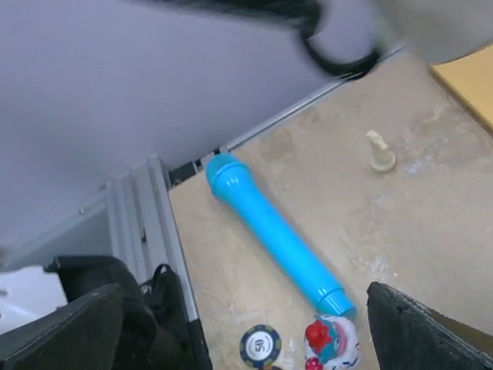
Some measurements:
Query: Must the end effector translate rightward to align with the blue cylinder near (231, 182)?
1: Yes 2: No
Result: 2: No
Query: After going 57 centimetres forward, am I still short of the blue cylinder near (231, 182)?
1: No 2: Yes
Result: 1: No
